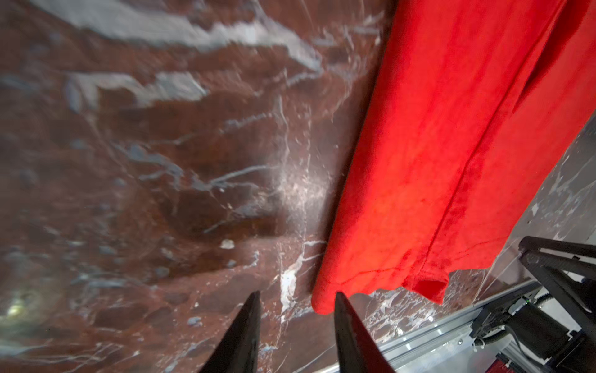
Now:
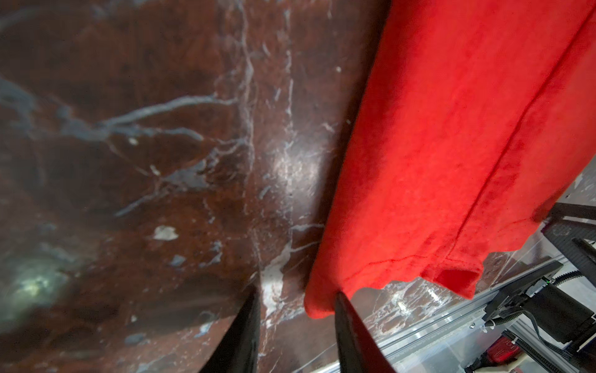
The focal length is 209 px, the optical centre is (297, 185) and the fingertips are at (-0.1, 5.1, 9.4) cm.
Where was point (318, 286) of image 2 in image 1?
[322, 287]
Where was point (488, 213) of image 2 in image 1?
[448, 235]
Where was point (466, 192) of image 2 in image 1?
[431, 219]
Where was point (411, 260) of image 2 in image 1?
[393, 271]
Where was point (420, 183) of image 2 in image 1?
[394, 213]
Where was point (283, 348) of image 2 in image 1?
[292, 344]
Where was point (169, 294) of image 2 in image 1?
[221, 288]
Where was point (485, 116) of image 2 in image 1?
[435, 168]
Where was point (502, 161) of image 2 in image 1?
[455, 197]
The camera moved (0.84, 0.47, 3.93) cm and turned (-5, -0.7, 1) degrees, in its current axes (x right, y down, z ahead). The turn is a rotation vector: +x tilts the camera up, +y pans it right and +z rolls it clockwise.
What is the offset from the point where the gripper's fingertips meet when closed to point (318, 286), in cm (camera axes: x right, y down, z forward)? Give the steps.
Same point in image 1: (322, 287)
Lens distortion: small, but non-square pixels can throw off triangulation
Depth by eye: about 9.4 cm
Right of the camera: about 1.0 cm
Down from the camera: about 4.2 cm
Offset = (right, down, depth) - fingertips = (1.0, 4.2, 9.4) - (-0.1, 5.1, 9.4) = (1.1, -0.9, 0.0) cm
Is that point where the fingertips would close? yes
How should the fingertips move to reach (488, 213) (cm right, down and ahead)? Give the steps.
Same point in image 1: (448, 235)
Lens distortion: small
With the camera's turn undone = (448, 235) rotated by (5, 0.7, -1) degrees = (450, 214)
Parallax in x = 450 - 488 = -38 px
Pixels from centre = 450 - 297 = 153 px
Depth = (focal length * move right - pixels from centre * move ahead) / parallax = (209 * 0.84 - 153 * 3.93) / (-38) = (175.56 - 601.29) / (-38) = -425.73 / (-38) = 11.2 cm
Right of the camera = (x - centre x) * depth / focal length = (488 - 297) * 11.2 / 209 = 10.2 cm
Down from the camera = (y - centre y) * depth / focal length = (213 - 185) * 11.2 / 209 = 1.5 cm
Offset = (right, down, depth) - fingertips = (10.2, 1.5, 11.2) - (-0.1, 5.1, 9.4) = (10.3, -3.6, 1.8) cm
Is that point where the fingertips would close? no
